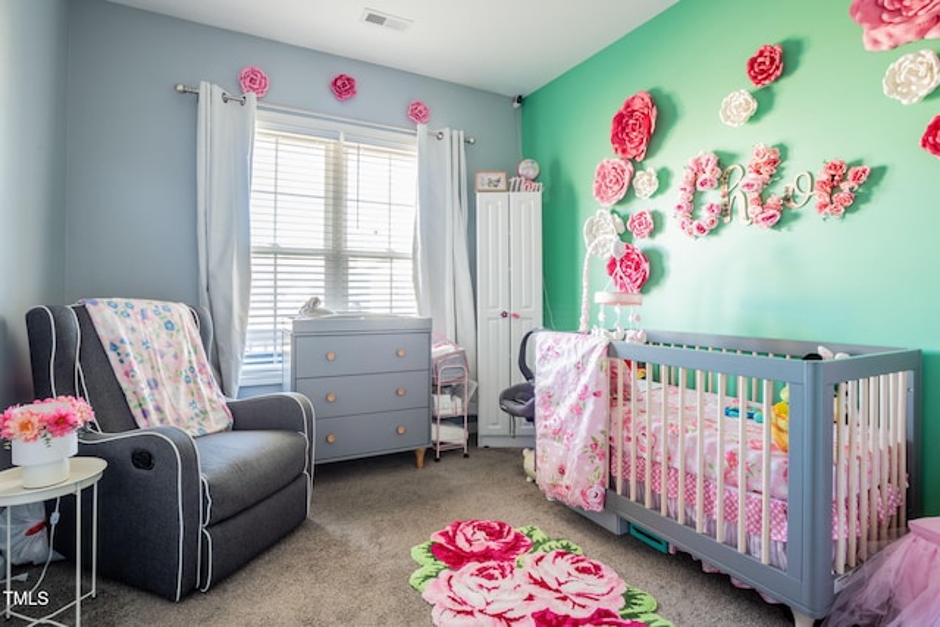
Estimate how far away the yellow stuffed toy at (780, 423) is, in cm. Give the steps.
Edges: (784, 386), (784, 452)
Physical size ≈ 20.2 cm
Size in the image = 452 − 386 = 66 px
Focal length ≈ 470 px
Depth = focal length × physical size ÷ size in the image = 470 × 20.2 ÷ 66 = 143.8 cm
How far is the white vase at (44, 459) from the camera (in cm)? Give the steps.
Edges: (11, 451), (77, 451)
Physical size ≈ 18.3 cm
Size in the image = 77 − 11 = 66 px
Depth = focal length × physical size ÷ size in the image = 470 × 18.3 ÷ 66 = 130.3 cm
